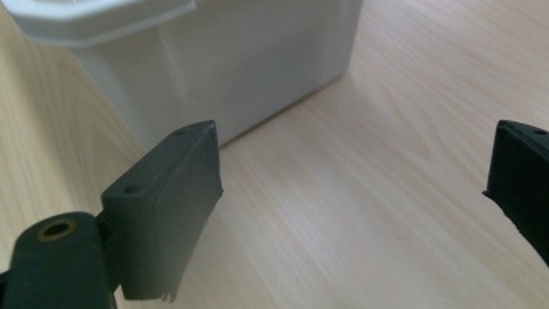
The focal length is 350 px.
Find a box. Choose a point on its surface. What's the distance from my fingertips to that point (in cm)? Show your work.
Where the fingertips would meet: at (351, 136), depth ≈ 11.2 cm
Box: at (205, 40), depth ≈ 15.4 cm
Forward = object depth - fingertip depth = 15.4 - 11.2 = 4.2 cm
Right of the fingertips ≈ -6.1 cm
Down from the fingertips ≈ -4.0 cm
Straight-line distance = sqrt(forward^2 + right^2 + down^2) = sqrt(4.2^2 + (-6.1)^2 + (-4.0)^2) = 8.4 cm
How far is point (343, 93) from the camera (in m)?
0.263
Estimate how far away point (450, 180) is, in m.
0.224
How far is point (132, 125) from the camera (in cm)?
16.9
